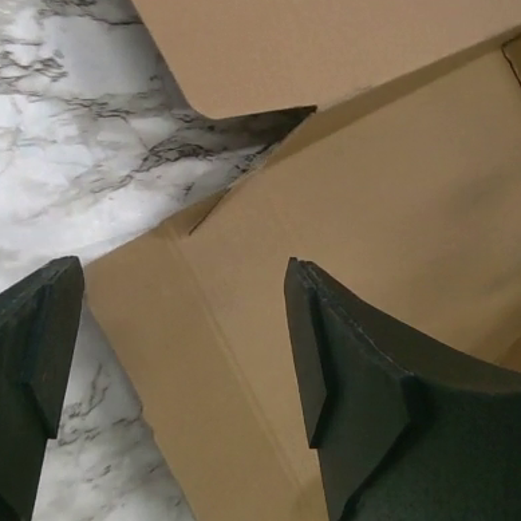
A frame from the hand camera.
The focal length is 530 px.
* **the box at (453, 178) separation from fingertips:** 10.5 in
